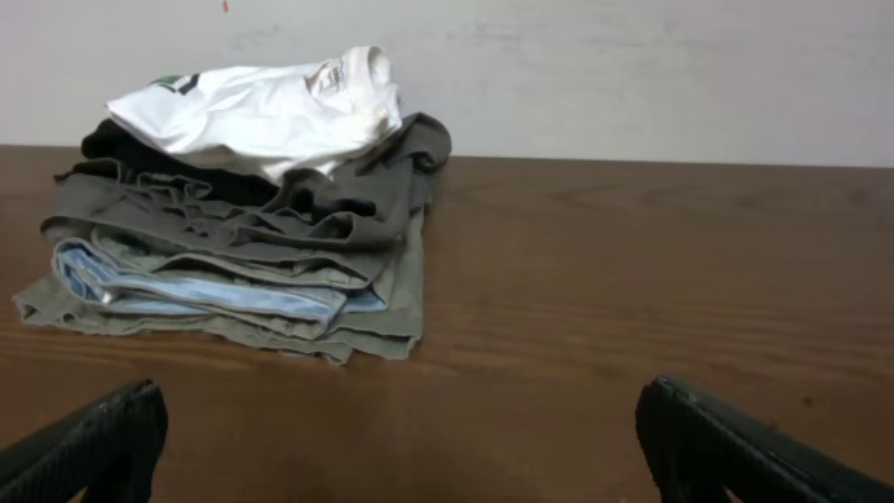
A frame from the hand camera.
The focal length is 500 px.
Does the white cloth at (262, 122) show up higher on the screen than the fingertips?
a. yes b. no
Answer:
a
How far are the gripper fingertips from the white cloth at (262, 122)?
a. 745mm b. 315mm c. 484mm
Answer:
b
